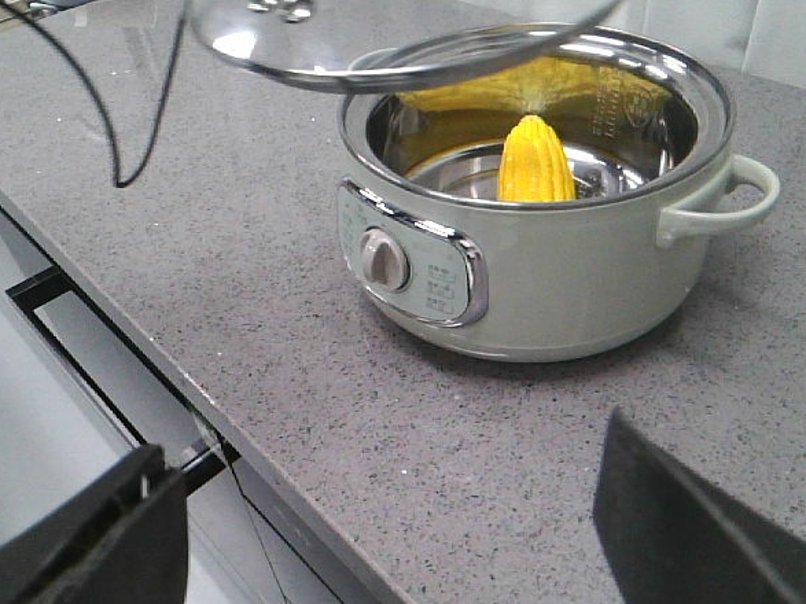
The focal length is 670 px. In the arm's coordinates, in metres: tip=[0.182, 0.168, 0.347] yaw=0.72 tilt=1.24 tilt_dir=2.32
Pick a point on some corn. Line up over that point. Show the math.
Corn: at (534, 172)
Spot straight below the gripper: below the picture
Gap right in the picture ≈ 0.090 m
Gap up in the picture ≈ 0.323 m
Picture right, in the arm's axes = (cos(yaw), sin(yaw)) = (cos(0.72), sin(0.72)) = (0.752, 0.659)
Picture up, in the arm's axes = (-sin(yaw), cos(yaw)) = (-0.659, 0.752)
Move = gap right · picture right + gap up · picture up = 0.090 · (0.752, 0.659) + 0.323 · (-0.659, 0.752) = (-0.145, 0.302) m
Goal = tip + move = (0.182, 0.168) + (-0.145, 0.302) = (0.037, 0.470) m
Distance to move = √((-0.145)² + 0.302²) = 0.335 m
Lined up before the move (within 0.02 m)? 0.335 ≥ 0.02, so no
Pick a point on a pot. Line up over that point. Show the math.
Pot: at (485, 277)
Spot straight below the gripper: below the picture
Gap right in the picture ≈ 0.046 m
Gap up in the picture ≈ 0.224 m
Picture right, in the arm's axes = (cos(yaw), sin(yaw)) = (cos(0.72), sin(0.72)) = (0.752, 0.659)
Picture up, in the arm's axes = (-sin(yaw), cos(yaw)) = (-0.659, 0.752)
Move = gap right · picture right + gap up · picture up = 0.046 · (0.752, 0.659) + 0.224 · (-0.659, 0.752) = (-0.113, 0.199) m
Goal = tip + move = (0.182, 0.168) + (-0.113, 0.199) = (0.069, 0.367) m
Distance to move = √((-0.113)² + 0.199²) = 0.229 m
Lined up before the move (within 0.02 m)? 0.229 ≥ 0.02, so no
